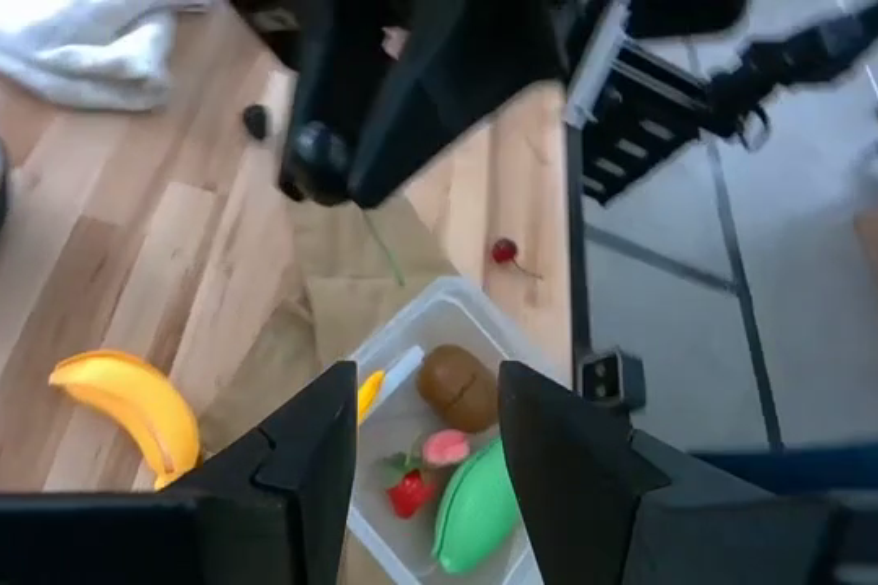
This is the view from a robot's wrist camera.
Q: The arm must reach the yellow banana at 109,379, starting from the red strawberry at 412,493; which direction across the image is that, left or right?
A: Left.
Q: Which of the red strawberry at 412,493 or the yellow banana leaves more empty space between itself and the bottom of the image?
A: The yellow banana.
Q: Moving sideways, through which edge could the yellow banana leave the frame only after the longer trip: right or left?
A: Right.
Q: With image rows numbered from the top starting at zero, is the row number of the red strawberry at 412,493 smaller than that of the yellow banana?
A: No.
